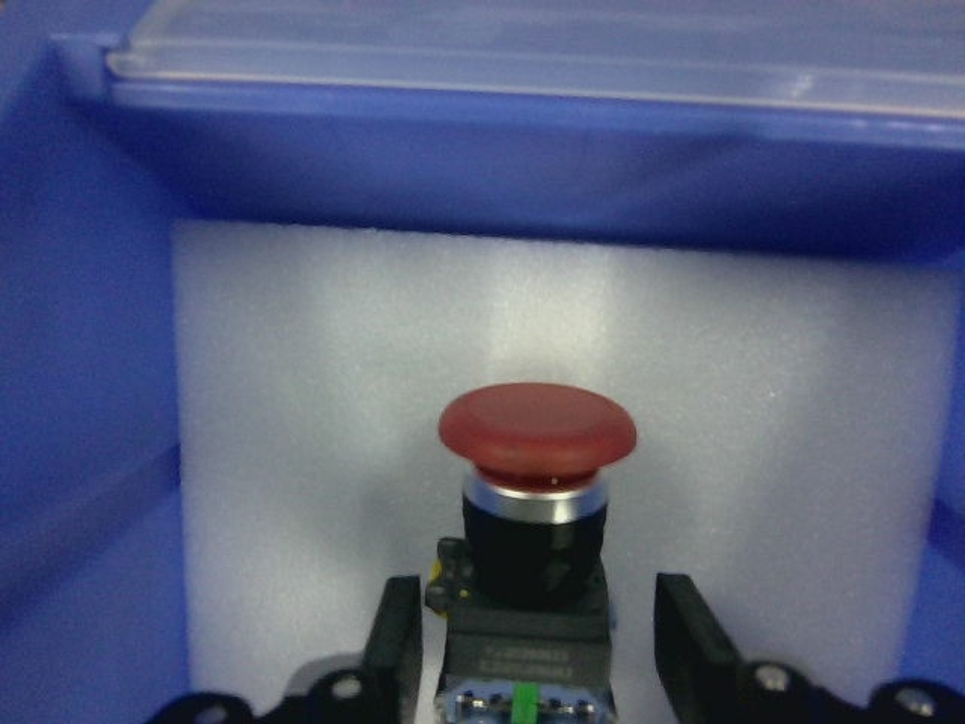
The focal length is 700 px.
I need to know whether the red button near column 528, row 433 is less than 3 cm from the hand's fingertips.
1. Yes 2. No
2.
